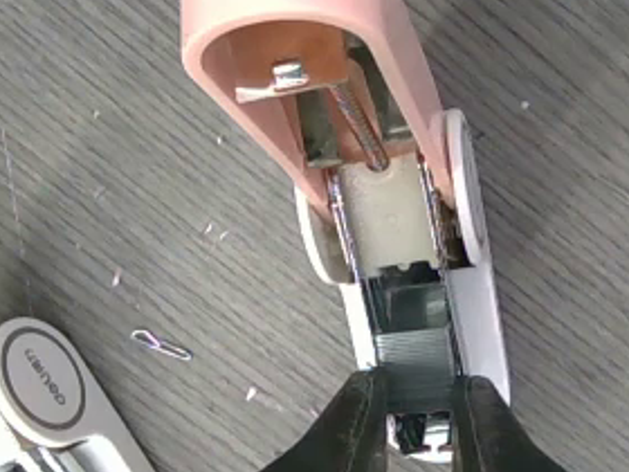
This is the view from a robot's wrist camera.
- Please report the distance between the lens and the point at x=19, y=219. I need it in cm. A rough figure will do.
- 18 centimetres or so.
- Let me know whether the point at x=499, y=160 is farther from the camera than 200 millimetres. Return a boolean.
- false
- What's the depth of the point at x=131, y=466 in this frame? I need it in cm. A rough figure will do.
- The point at x=131, y=466 sits about 18 centimetres away.
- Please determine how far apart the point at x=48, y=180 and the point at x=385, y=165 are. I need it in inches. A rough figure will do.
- Around 3 inches.
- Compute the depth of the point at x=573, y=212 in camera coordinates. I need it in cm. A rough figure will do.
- Approximately 16 centimetres.
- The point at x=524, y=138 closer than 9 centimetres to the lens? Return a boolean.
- false
